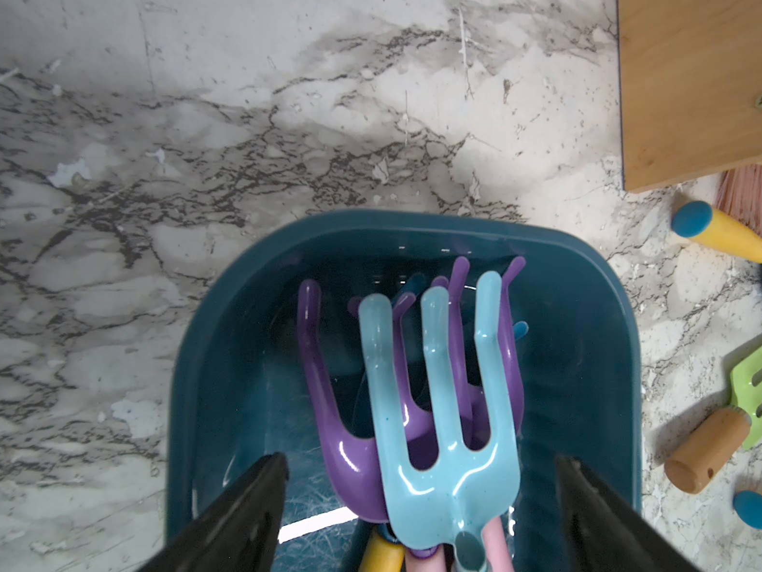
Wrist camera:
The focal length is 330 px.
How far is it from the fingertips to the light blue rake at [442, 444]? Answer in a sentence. I'd put it at 20 millimeters.
